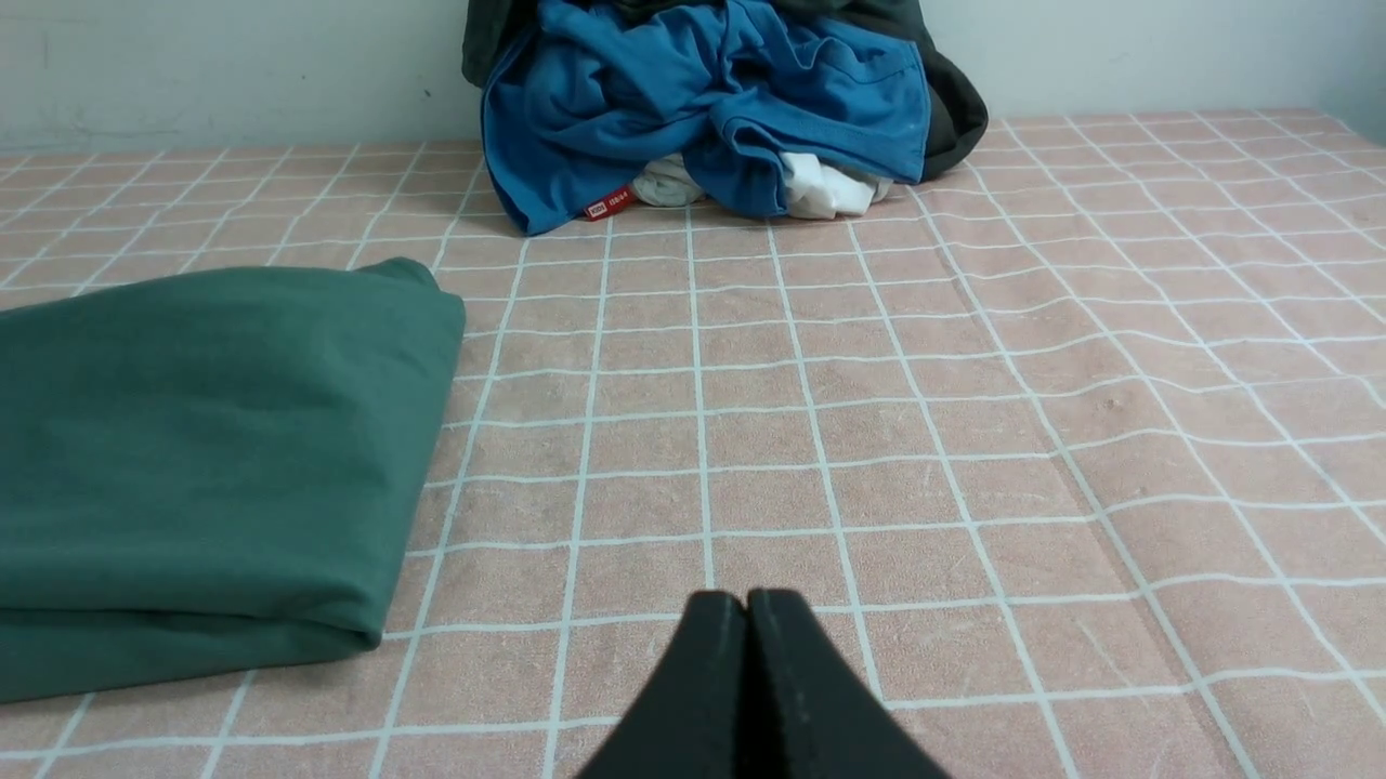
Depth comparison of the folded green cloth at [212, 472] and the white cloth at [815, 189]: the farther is the white cloth.
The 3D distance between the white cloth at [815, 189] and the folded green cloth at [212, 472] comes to 0.362 m.
